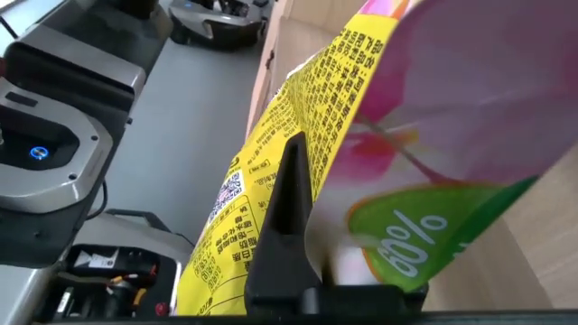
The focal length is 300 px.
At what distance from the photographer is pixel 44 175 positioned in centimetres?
30.5

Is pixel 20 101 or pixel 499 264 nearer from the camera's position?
pixel 20 101

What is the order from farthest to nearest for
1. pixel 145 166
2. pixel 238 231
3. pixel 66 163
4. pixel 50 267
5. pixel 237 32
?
1. pixel 237 32
2. pixel 145 166
3. pixel 66 163
4. pixel 50 267
5. pixel 238 231

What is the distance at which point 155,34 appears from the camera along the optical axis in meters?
0.522

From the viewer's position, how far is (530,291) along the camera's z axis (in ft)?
1.494

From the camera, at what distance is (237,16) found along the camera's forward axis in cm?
205.2

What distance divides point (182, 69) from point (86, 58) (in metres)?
1.512

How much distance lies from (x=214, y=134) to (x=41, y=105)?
1199 mm

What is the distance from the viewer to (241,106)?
1.764 metres

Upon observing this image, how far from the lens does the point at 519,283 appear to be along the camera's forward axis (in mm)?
458

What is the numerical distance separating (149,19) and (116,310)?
2.450ft

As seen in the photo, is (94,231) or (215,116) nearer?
(94,231)

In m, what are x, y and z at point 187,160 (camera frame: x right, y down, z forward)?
(-0.469, -0.009, 1.371)

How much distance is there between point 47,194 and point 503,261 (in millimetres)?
631

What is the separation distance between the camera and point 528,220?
19.94 inches

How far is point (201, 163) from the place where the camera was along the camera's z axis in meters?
1.382

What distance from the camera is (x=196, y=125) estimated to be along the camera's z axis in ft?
5.064

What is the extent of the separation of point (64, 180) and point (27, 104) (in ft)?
0.355

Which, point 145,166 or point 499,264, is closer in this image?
point 499,264

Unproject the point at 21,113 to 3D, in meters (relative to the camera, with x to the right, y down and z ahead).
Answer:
(-0.296, -0.054, 0.325)

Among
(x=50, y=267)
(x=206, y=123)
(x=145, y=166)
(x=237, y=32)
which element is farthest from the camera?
(x=237, y=32)

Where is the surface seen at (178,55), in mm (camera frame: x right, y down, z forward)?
(-705, -680, 1884)

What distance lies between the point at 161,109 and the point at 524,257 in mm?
1543
